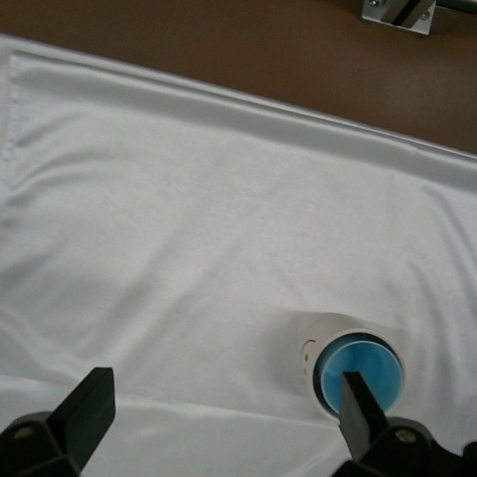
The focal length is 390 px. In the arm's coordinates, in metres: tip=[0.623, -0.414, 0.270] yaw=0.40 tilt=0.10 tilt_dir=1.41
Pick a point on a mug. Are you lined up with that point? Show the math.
Mug: at (314, 348)
Going straight down, the gripper lands at: (231, 297)
Offset right in the picture ≈ 0.080 m
Offset up in the picture ≈ -0.042 m
Picture right, in the arm's axes = (cos(yaw), sin(yaw)) = (cos(0.40), sin(0.40)) = (0.921, 0.389)
Picture up, in the arm's axes = (-sin(yaw), cos(yaw)) = (-0.389, 0.921)
Move = offset right × picture right + offset up × picture up = 0.080 × (0.921, 0.389) + (-0.042) × (-0.389, 0.921) = (0.090, -0.008) m
New position = tip + move = (0.623, -0.414) + (0.090, -0.008) = (0.713, -0.422) m
Length of the move = √(0.090² + (-0.008)²) = 0.090 m
Lined up (within 0.02 m)? 0.090 ≥ 0.02, so no
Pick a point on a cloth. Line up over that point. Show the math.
Cloth: at (181, 199)
Going straight down, the gripper lands at: (231, 297)
Offset right in the picture ≈ -0.054 m
Offset up in the picture ≈ 0.111 m
Picture right, in the arm's axes = (cos(yaw), sin(yaw)) = (cos(0.40), sin(0.40)) = (0.921, 0.389)
Picture up, in the arm's axes = (-sin(yaw), cos(yaw)) = (-0.389, 0.921)
Move = offset right × picture right + offset up × picture up = -0.054 × (0.921, 0.389) + 0.111 × (-0.389, 0.921) = (-0.093, 0.081) m
New position = tip + move = (0.623, -0.414) + (-0.093, 0.081) = (0.530, -0.333) m
Length of the move = √((-0.093)² + 0.081²) = 0.123 m
Already lined up (within 0.02 m)? 0.123 ≥ 0.02, so no
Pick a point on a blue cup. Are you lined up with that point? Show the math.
Blue cup: at (374, 369)
Going straight down, the gripper lands at: (231, 297)
Offset right in the picture ≈ 0.127 m
Offset up in the picture ≈ -0.054 m
Picture right, in the arm's axes = (cos(yaw), sin(yaw)) = (cos(0.40), sin(0.40)) = (0.921, 0.389)
Picture up, in the arm's axes = (-sin(yaw), cos(yaw)) = (-0.389, 0.921)
Move = offset right × picture right + offset up × picture up = 0.127 × (0.921, 0.389) + (-0.054) × (-0.389, 0.921) = (0.138, 0.000) m
New position = tip + move = (0.623, -0.414) + (0.138, 0.000) = (0.761, -0.414) m
Length of the move = √(0.138² + 0.000²) = 0.138 m
Lined up (within 0.02 m)? 0.138 ≥ 0.02, so no
